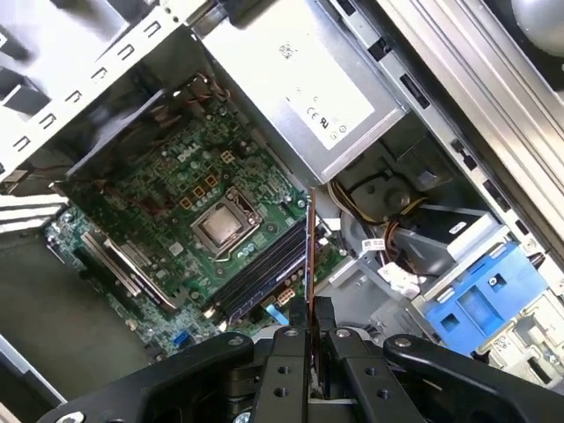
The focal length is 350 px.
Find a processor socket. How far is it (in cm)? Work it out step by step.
Position in the image: (232, 219)
Endpoints: (204, 245), (249, 203)
Span in the image = √((249 − 204)² + (245 − 203)²) = 62 px
Actual span ≈ 6.8 cm
Distance = focal length × actual span / span in the image = 350 × 6.8 / 62 = 38.4 cm
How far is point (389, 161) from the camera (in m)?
0.397
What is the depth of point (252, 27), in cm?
23.3
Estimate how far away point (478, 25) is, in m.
0.388
